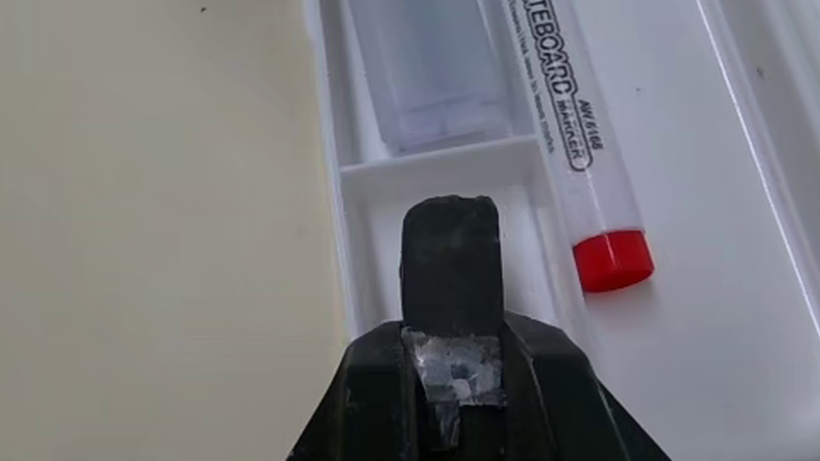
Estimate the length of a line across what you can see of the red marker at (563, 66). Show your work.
True size ≈ 1.2 cm
Edges: (525, 78), (589, 59)
Size in pixels = sqrt((589 - 525)^2 + (78 - 59)^2) = 67 px
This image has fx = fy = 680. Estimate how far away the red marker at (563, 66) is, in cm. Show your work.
Distance from the camera = focal length * true size / size in pixels = 680 * 1.2 / 67 = 12.2 cm
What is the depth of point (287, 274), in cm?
12.9
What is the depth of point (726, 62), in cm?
13.4
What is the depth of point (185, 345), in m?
0.127
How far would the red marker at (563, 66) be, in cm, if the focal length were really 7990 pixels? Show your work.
Distance from the camera = focal length * true size / size in pixels = 7990 * 1.2 / 67 = 143.1 cm
